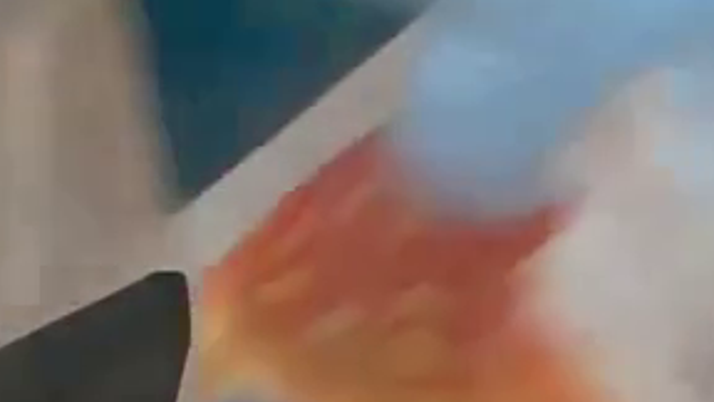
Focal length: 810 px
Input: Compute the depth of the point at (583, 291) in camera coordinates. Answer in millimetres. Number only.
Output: 422
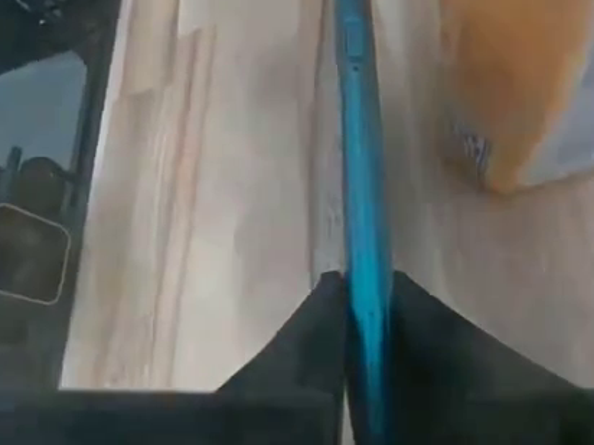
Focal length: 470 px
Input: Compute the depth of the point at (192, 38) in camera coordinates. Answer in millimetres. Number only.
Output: 280
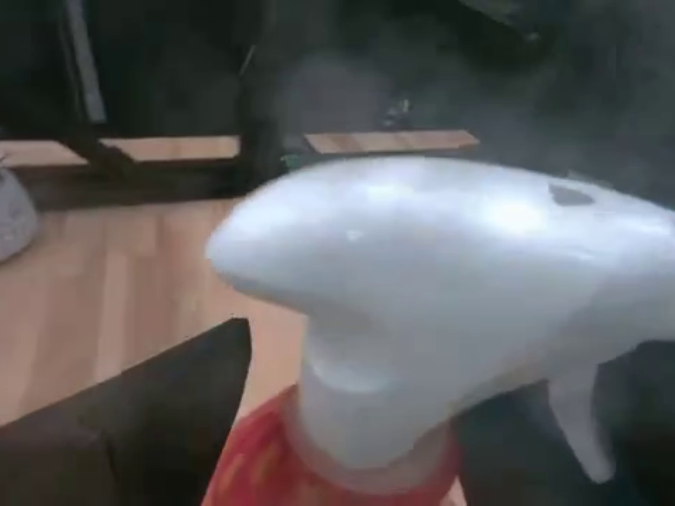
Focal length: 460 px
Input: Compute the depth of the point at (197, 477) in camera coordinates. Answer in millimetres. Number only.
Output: 83
